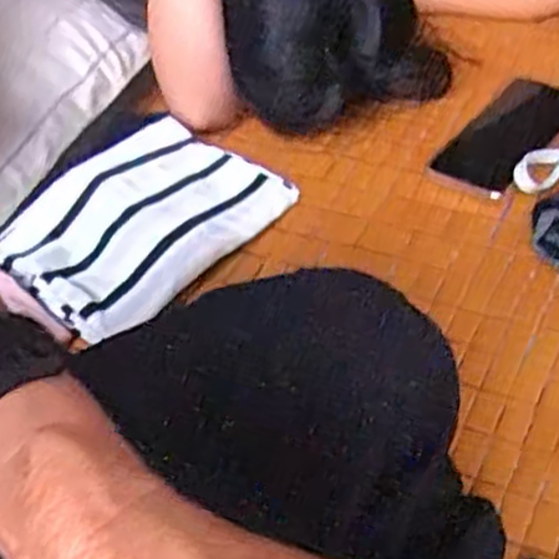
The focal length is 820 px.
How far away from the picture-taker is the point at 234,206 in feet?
2.28

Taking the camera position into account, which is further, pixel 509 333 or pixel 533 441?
pixel 509 333

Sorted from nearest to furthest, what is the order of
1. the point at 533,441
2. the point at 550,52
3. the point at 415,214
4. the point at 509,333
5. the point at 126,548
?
the point at 126,548, the point at 533,441, the point at 509,333, the point at 415,214, the point at 550,52

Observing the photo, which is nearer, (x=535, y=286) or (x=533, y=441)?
(x=533, y=441)

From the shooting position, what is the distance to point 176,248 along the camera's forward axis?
2.195ft

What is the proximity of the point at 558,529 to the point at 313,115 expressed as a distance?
0.47 metres

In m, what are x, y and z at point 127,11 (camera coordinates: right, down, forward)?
(-0.147, -0.257, 0.853)

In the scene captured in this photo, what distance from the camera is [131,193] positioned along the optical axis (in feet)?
2.25

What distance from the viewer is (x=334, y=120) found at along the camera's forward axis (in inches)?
31.21

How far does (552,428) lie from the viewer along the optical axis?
20.88 inches

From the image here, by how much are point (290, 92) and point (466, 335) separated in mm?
315

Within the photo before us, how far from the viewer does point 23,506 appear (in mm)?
213

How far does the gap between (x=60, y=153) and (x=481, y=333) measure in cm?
39.8

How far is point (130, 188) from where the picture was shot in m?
0.69

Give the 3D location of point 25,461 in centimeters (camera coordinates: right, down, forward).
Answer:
(-6.8, 4.9, 21.8)

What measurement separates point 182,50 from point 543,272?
0.39 m

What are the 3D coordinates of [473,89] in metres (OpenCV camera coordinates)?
(0.182, -0.175, 0.794)

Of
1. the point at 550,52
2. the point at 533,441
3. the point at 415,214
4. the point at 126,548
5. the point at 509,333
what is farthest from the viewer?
the point at 550,52

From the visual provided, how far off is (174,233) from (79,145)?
0.437ft

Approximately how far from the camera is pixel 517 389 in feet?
1.83

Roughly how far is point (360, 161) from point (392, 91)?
9.0 cm

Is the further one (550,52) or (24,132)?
(550,52)

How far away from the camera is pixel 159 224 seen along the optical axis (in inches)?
26.60
